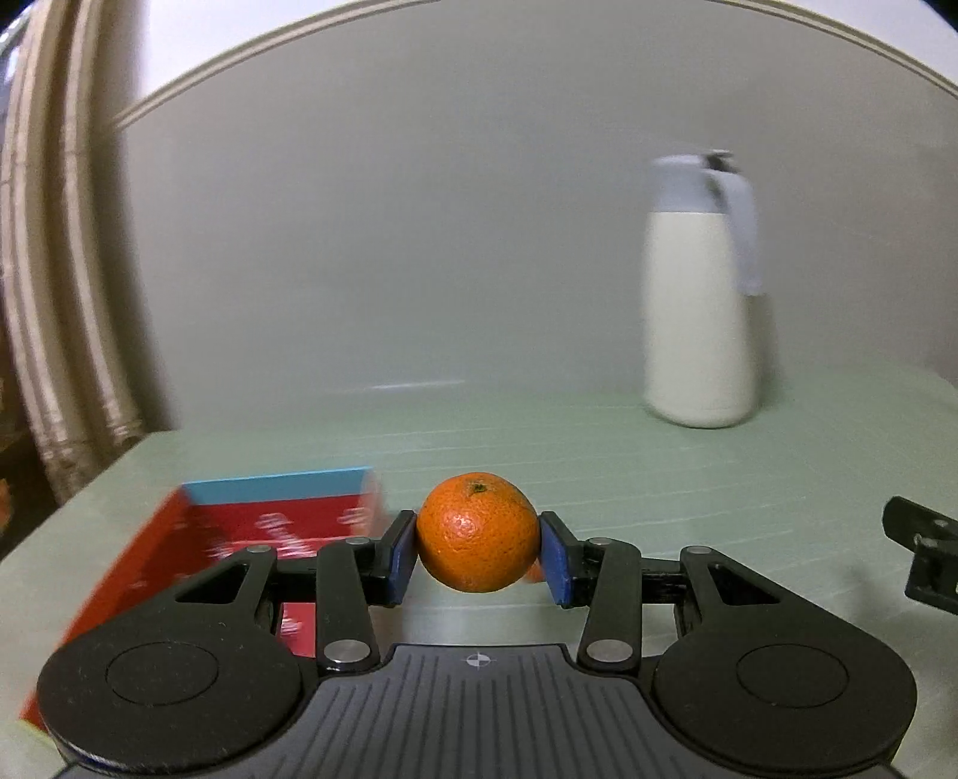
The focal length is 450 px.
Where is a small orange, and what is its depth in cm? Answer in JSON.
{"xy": [477, 528], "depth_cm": 12.8}
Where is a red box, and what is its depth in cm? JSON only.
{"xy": [291, 512], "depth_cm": 31.1}
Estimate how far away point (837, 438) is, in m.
0.351
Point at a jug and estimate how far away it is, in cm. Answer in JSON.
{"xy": [700, 269], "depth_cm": 35.4}
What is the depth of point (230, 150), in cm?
46.9
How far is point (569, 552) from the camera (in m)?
0.106
